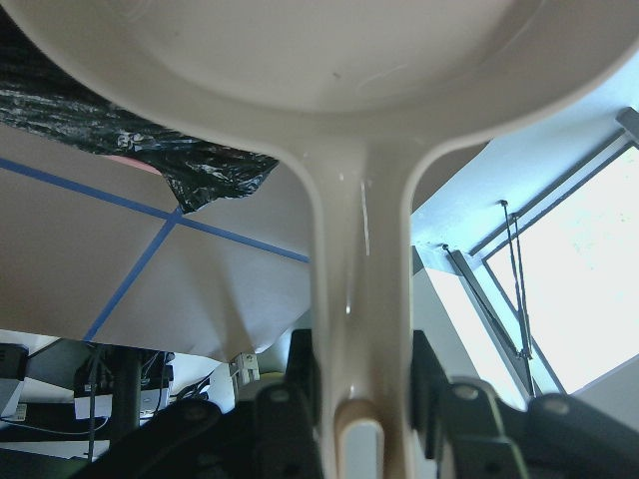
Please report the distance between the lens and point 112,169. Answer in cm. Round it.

40 centimeters

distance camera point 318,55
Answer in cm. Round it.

18 centimeters

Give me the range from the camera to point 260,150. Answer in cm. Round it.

14 centimeters

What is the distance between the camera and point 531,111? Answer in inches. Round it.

5 inches

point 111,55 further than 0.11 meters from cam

yes

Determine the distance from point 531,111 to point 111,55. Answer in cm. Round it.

13 centimeters

